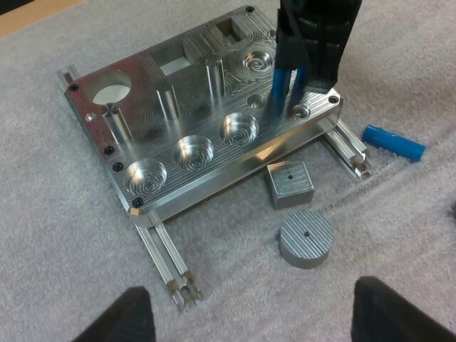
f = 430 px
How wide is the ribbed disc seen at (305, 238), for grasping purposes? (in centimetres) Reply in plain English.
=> Side to side, the width of the ribbed disc seen at (305, 238) is about 4.9 centimeters.
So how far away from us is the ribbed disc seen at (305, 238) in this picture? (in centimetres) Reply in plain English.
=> The range from the camera to the ribbed disc seen at (305, 238) is 40.7 centimeters.
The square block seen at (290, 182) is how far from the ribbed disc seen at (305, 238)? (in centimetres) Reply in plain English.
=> As the crow flies, the ribbed disc seen at (305, 238) to the square block seen at (290, 182) is 6.0 centimeters.
